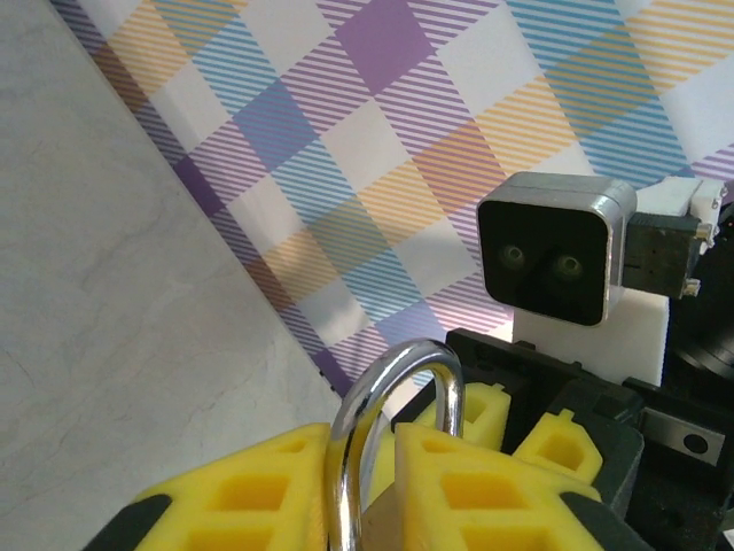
Q1. Give the depth of the surface at (329, 363) relative to the camera.
(A) 48.7 inches
(B) 28.2 inches
A1. B

Q2. depth check: the surface at (73, 443) beyond the surface at (615, 287)?
(A) Yes
(B) No
A2. A

Q3. What's the distance from my viewpoint to the surface at (251, 465)?
(A) 2.8 inches
(B) 0.8 inches
(C) 1.2 inches
(D) 1.9 inches
A3. A

Q4. What is the distance between the camera and the surface at (498, 204)?
(A) 5.5 inches
(B) 11.5 inches
(C) 24.2 inches
A4. A

Q5. am i right that the surface at (307, 349) is further from camera than the surface at (336, 507)
(A) No
(B) Yes
A5. B

